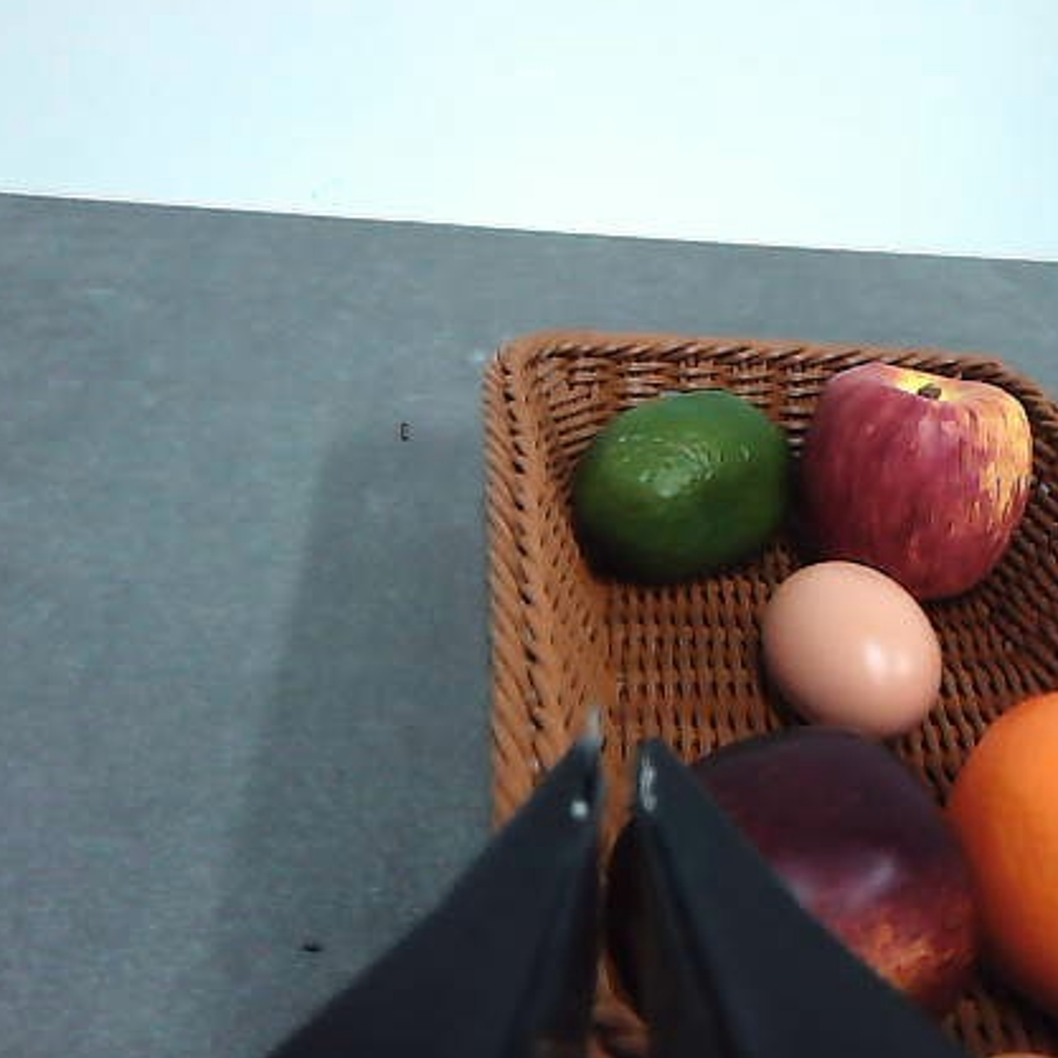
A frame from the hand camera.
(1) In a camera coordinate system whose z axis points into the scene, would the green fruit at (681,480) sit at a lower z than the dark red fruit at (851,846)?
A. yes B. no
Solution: B
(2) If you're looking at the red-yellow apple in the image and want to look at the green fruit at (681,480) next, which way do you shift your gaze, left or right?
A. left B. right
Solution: A
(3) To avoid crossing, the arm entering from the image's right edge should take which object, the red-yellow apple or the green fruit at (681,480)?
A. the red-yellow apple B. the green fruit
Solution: A
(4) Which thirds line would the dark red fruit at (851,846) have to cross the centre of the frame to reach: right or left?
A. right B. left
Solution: B
